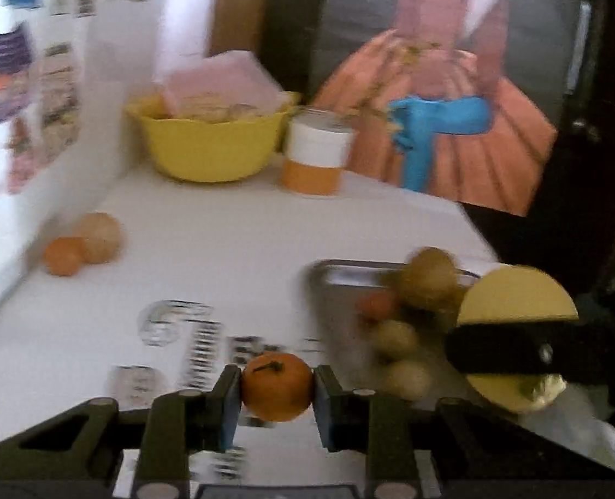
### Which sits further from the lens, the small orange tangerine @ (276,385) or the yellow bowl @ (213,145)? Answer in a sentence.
Of the two, the yellow bowl @ (213,145) and the small orange tangerine @ (276,385), the farther is the yellow bowl.

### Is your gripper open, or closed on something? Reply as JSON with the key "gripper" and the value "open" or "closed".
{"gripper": "closed"}

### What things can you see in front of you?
I can see a small orange fruit between my gripper fingers, more round fruits, a metal tray, a yellow bowl, a white and orange container, and a white table with dark markings.

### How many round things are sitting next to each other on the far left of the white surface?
There are two round things there.

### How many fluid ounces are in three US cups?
Three US cups hold 24 fluid ounces.

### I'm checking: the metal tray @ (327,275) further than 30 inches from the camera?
no

